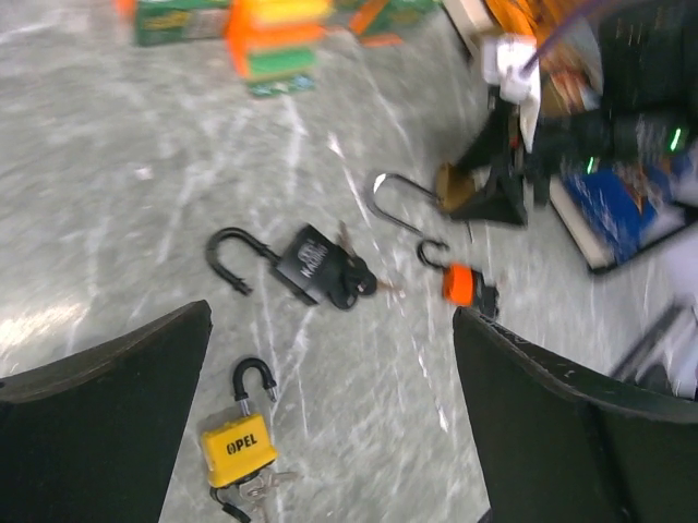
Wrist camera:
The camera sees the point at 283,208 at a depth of 37.7 centimeters.
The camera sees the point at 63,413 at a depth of 7.4 centimeters.
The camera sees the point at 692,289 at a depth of 79.1 centimeters.
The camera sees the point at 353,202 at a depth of 42.0 centimeters.
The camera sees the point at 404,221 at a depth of 45.0 centimeters.
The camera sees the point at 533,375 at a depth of 8.6 centimeters.
